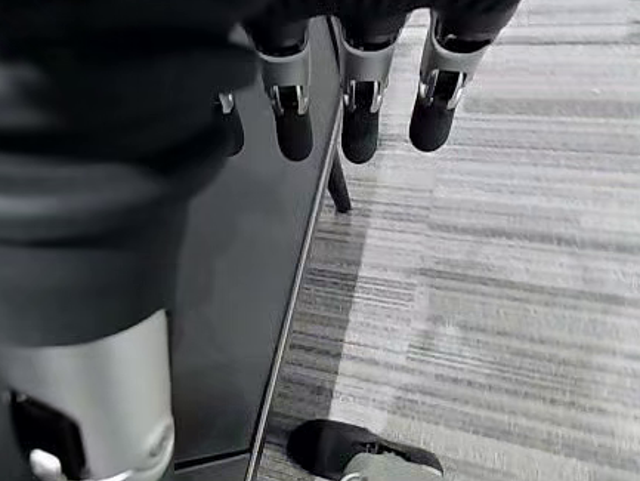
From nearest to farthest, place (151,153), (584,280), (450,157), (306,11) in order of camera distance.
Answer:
1. (151,153)
2. (306,11)
3. (584,280)
4. (450,157)

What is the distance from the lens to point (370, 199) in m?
0.692

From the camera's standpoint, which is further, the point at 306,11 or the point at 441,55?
the point at 441,55

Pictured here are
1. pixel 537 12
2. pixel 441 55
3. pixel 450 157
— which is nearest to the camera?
pixel 441 55

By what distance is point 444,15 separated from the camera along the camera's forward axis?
0.334 ft

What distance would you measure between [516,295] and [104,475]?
0.588 meters

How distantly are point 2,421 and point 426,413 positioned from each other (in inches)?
19.47

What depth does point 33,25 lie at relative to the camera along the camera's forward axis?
0.046m

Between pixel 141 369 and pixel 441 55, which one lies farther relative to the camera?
pixel 441 55

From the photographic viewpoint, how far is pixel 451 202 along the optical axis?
0.660 m

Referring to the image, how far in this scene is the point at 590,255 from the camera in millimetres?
591

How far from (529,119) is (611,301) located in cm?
27.5

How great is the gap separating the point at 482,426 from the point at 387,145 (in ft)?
1.354

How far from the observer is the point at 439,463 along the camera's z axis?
0.545m

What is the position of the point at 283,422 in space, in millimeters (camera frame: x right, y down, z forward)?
(-49, 241, 607)

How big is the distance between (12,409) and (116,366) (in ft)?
0.061

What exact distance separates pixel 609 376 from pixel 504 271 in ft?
0.546

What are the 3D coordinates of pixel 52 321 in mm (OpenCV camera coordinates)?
(-37, 11, 64)

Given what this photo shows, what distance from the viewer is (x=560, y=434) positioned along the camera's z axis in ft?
1.732

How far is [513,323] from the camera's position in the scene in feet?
1.911

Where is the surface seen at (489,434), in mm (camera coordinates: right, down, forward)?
(201, 229, 544)

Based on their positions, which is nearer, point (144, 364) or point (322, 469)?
point (144, 364)

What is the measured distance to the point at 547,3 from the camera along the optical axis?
0.741m
